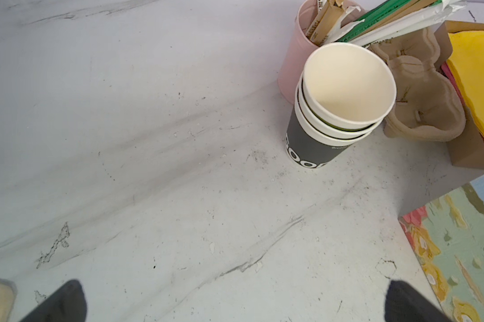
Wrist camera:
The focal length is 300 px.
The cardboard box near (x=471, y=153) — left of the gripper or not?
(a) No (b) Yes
a
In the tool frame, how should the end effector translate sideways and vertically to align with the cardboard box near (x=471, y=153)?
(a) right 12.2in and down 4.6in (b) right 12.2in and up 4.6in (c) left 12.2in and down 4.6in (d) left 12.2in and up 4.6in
a
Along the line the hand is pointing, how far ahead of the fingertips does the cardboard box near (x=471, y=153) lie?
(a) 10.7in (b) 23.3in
a
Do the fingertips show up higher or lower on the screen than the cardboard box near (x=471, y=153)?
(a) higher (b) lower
b
